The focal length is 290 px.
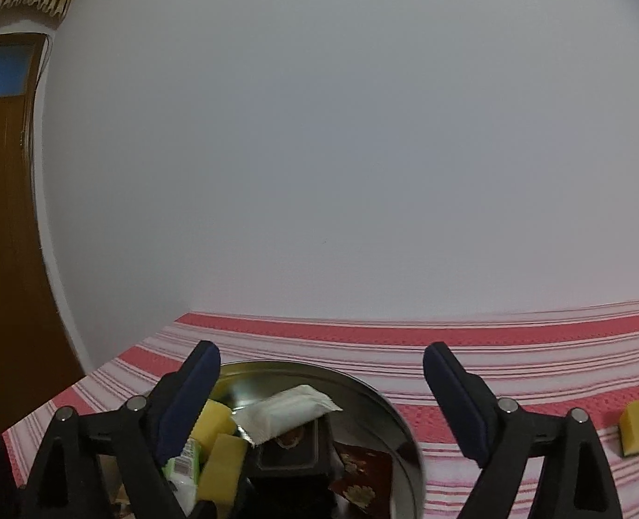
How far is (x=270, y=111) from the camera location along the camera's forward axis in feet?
1.306

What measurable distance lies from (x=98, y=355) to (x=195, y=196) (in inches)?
35.01

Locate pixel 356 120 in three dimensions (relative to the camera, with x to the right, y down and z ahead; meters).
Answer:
(0.051, -0.195, 0.368)

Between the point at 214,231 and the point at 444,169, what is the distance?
0.391 m

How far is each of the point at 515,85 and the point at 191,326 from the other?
692 mm

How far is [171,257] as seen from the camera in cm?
55.0

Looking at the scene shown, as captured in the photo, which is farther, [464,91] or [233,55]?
[233,55]

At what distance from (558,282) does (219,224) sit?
1.912 ft

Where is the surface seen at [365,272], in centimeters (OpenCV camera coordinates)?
(6.8, 2.0, 42.8)

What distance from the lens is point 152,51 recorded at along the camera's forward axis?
436 mm

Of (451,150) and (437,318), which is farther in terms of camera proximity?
(437,318)

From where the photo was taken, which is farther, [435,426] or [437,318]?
[437,318]

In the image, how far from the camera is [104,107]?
525 millimetres

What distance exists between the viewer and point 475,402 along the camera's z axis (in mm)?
70

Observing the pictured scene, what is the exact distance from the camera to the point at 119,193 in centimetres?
56.8

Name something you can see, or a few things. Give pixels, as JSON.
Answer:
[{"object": "glossy black box", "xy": [288, 454]}]

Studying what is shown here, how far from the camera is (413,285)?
41.3cm

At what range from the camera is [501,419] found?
0.061 m
